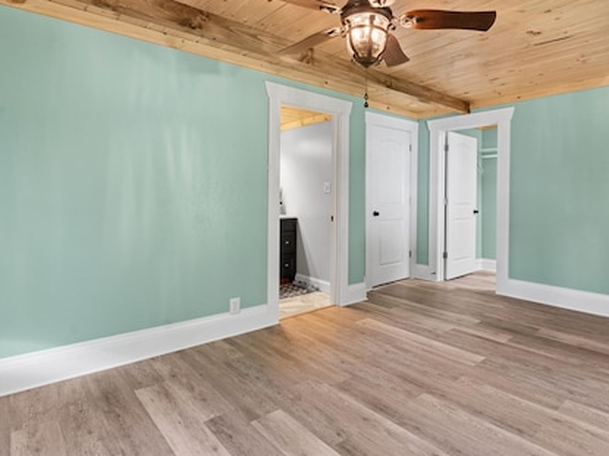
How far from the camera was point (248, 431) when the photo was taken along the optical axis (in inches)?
80.7

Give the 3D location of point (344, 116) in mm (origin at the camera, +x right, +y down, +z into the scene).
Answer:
(442, -1191, 3920)

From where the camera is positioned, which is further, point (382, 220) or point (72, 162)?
point (382, 220)

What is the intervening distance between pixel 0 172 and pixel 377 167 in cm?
358

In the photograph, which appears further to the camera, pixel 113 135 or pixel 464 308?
pixel 464 308

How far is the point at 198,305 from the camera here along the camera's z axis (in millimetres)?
3229

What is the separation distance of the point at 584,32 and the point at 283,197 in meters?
3.91

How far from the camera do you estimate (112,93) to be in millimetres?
2778

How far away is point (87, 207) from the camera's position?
2.76 metres

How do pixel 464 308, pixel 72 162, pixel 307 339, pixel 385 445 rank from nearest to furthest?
pixel 385 445, pixel 72 162, pixel 307 339, pixel 464 308

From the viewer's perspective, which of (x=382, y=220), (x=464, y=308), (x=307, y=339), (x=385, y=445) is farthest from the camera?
(x=382, y=220)

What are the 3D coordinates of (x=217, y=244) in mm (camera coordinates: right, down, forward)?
(-667, 116, 3276)

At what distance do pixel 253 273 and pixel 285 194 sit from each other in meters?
2.07

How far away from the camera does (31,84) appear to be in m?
2.55

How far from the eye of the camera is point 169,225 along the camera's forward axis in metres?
3.06

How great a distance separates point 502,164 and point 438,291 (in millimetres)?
1722

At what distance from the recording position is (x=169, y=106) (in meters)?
2.98

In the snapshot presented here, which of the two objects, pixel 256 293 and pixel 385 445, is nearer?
pixel 385 445

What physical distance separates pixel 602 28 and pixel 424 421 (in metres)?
2.86

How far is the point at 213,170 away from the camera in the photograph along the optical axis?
10.5ft

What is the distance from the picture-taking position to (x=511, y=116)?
13.2 feet

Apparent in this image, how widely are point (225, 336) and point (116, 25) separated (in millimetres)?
2419

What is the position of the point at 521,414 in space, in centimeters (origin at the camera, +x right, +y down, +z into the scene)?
(119, 101, 197)
